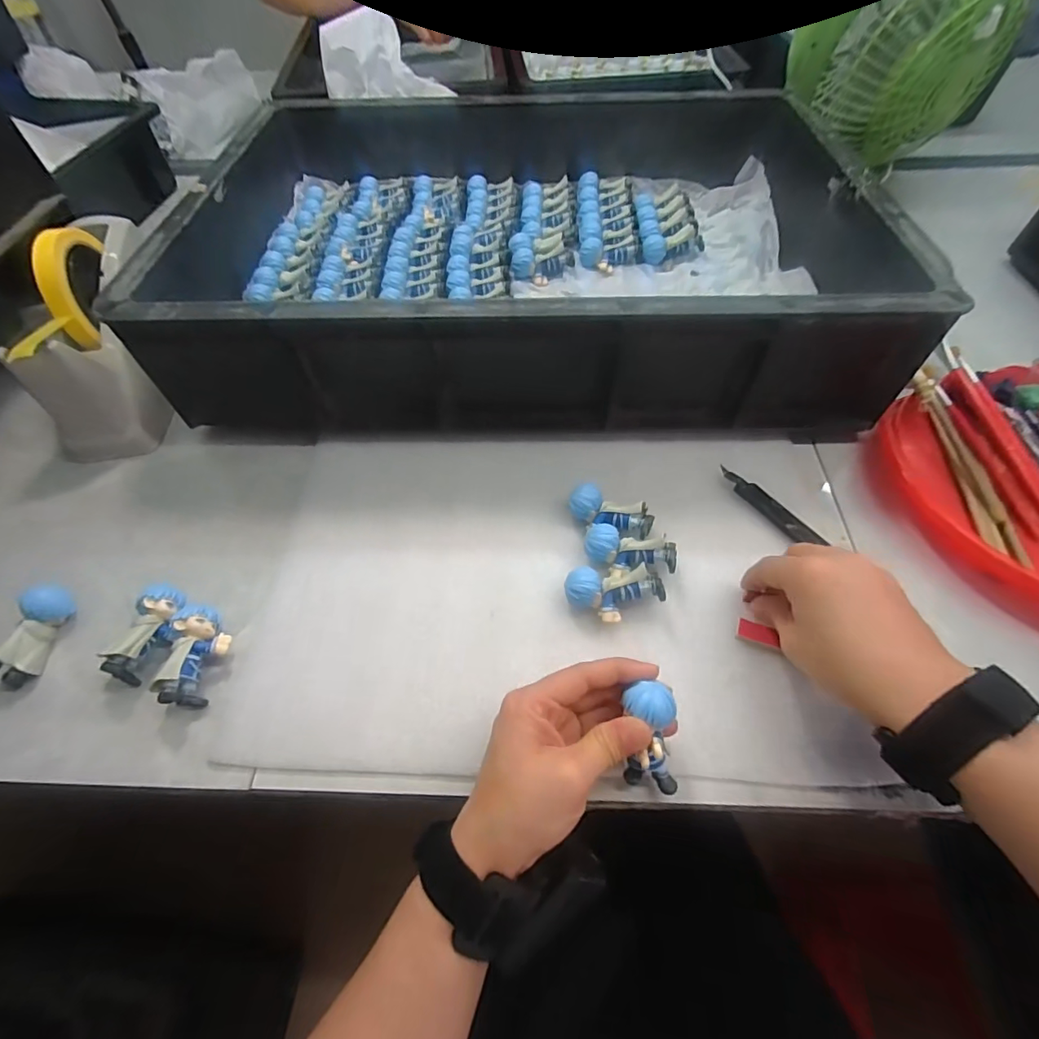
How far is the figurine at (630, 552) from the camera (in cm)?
34.9
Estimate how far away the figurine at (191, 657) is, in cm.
31.8
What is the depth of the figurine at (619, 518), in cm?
36.6
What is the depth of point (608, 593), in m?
0.32
